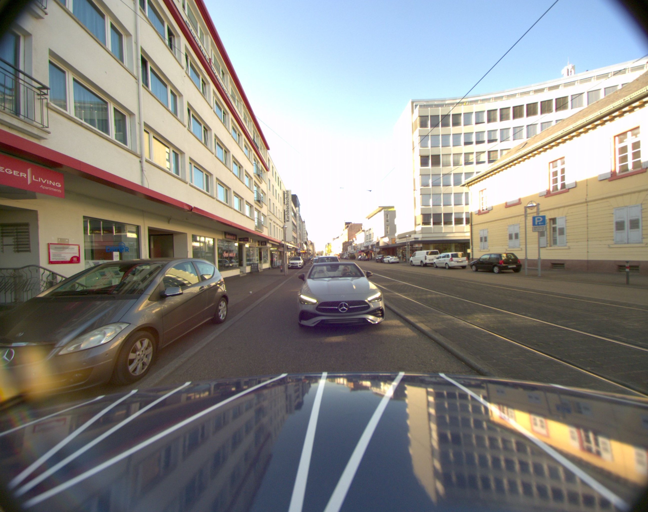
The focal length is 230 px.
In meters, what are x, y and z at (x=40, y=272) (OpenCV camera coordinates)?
(-6.60, 0.32, 5.27)

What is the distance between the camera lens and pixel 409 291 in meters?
9.65

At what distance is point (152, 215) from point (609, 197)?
23.0m

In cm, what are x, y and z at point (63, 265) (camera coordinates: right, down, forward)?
(-661, 18, 574)

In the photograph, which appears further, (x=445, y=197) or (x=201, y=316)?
(x=445, y=197)

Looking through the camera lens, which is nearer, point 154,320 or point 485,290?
point 154,320

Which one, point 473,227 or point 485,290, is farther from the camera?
point 473,227

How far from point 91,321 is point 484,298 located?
9713mm

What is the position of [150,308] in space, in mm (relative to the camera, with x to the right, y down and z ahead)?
(-2546, 726, 3317)

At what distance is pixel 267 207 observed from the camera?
94.5ft

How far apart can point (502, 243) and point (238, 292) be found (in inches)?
887

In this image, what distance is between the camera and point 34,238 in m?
5.21

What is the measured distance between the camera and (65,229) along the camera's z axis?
5.83 meters

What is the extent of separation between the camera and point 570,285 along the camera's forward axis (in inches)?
418

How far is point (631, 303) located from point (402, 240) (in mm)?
39909

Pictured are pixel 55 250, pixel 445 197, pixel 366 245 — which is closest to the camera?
pixel 55 250

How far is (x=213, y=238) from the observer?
1399cm

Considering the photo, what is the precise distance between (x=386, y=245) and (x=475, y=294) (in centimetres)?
4286

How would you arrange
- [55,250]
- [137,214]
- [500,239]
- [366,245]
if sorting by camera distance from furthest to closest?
[366,245], [500,239], [137,214], [55,250]

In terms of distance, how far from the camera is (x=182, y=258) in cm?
1118

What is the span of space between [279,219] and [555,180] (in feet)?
105

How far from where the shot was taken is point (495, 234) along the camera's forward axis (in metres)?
21.4

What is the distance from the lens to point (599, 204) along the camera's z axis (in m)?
13.4
